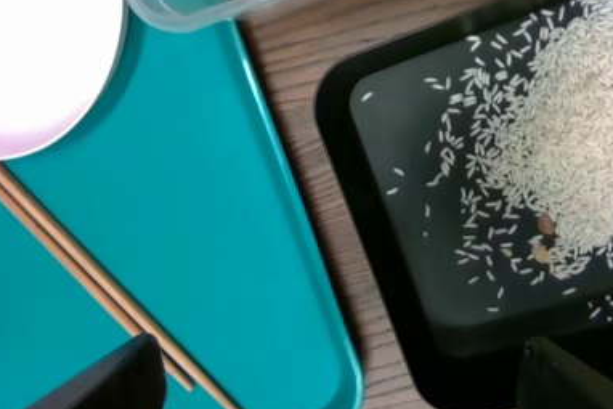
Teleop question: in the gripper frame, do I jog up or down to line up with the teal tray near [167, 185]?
down
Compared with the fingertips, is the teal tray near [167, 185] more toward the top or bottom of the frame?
top
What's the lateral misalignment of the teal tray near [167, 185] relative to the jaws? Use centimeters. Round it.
left 10 centimeters
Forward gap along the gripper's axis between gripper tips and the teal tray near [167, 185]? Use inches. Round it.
8 inches
